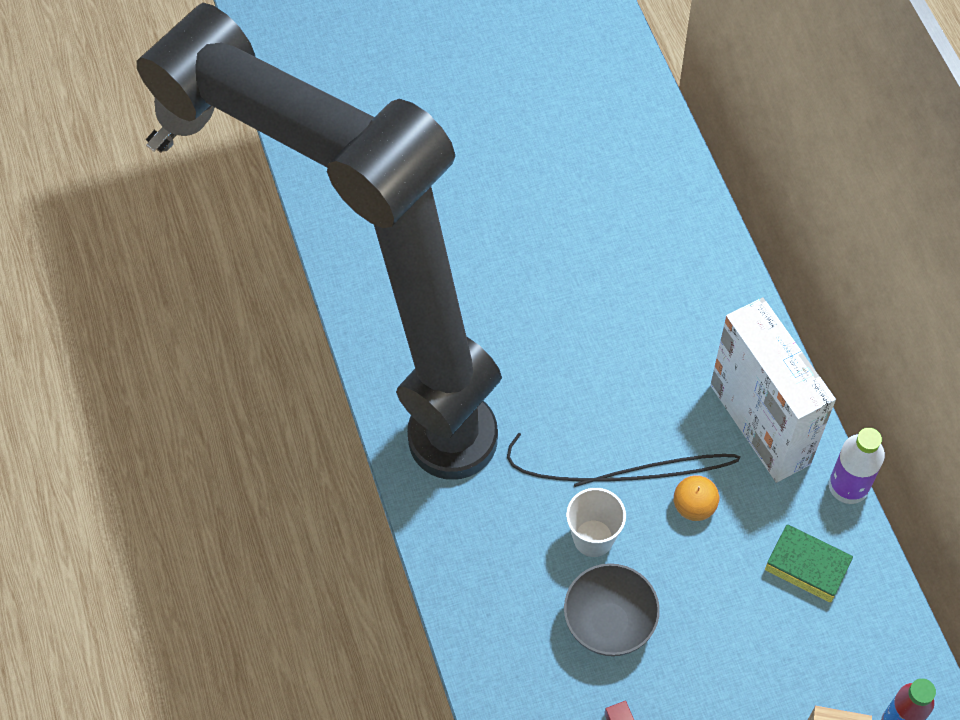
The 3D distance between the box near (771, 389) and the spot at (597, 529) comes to 0.31 meters.
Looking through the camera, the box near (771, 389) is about 2.17 meters away.
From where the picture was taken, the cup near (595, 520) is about 2.28 meters away.
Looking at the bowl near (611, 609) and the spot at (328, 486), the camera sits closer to the bowl near (611, 609).
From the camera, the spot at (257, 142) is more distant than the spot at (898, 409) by 0.68 meters.
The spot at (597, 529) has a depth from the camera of 2.28 meters.
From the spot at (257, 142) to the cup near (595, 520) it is 1.61 meters.
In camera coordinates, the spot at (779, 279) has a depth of 3.34 meters.
